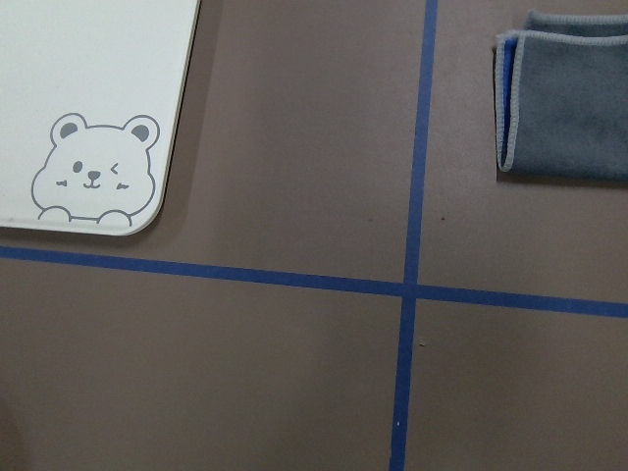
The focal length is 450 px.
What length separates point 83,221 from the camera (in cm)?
38.4

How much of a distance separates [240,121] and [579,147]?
0.869 feet

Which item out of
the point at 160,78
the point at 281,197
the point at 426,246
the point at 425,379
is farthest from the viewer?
the point at 160,78

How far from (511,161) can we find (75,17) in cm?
42.1

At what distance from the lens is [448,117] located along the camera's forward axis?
1.186ft

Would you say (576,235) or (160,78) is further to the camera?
(160,78)

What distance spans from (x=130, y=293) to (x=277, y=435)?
160mm

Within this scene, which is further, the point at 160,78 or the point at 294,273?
the point at 160,78

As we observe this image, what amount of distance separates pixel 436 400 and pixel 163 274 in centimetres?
22.8

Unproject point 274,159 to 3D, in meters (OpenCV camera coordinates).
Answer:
(-0.034, -0.062, 0.375)

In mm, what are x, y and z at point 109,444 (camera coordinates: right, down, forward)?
(-155, 159, 341)

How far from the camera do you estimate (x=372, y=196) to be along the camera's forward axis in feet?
1.17

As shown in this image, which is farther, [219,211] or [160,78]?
[160,78]

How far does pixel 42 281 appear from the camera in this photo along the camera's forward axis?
0.38 meters

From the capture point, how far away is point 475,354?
0.32 m

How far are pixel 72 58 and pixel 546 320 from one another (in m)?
0.47

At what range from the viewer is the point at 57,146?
405 millimetres

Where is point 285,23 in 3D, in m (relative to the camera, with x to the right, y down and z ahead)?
(-0.027, -0.188, 0.403)

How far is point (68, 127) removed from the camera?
40.9 centimetres

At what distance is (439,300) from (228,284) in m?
0.16

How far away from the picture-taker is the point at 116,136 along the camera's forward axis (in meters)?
0.40

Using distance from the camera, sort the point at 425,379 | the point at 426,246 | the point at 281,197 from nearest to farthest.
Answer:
1. the point at 425,379
2. the point at 426,246
3. the point at 281,197

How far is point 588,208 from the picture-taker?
33.1 centimetres
